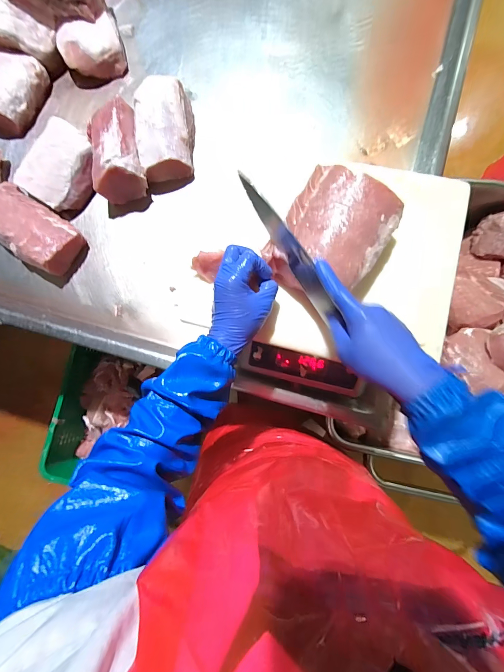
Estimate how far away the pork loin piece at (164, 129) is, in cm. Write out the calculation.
Edge pixels: (159, 74), (165, 182)
Real size ≈ 21.5 cm
Size in the image = √((165 - 159)² + (182 - 74)²) = 108 px
Focal length ≈ 300 px
Distance = focal length · real size / size in the image = 300 · 21.5 / 108 = 59.7 cm
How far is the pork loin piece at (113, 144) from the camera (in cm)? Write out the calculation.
Edge pixels: (104, 104), (124, 205)
Real size ≈ 20.3 cm
Size in the image = √((124 - 104)² + (205 - 104)²) = 103 px
Distance = focal length · real size / size in the image = 300 · 20.3 / 103 = 59.1 cm
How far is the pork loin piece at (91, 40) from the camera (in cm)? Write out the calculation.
Edge pixels: (82, 20), (100, 80)
Real size ≈ 13.1 cm
Size in the image = √((100 - 82)² + (80 - 20)²) = 63 px
Distance = focal length · real size / size in the image = 300 · 13.1 / 63 = 62.4 cm
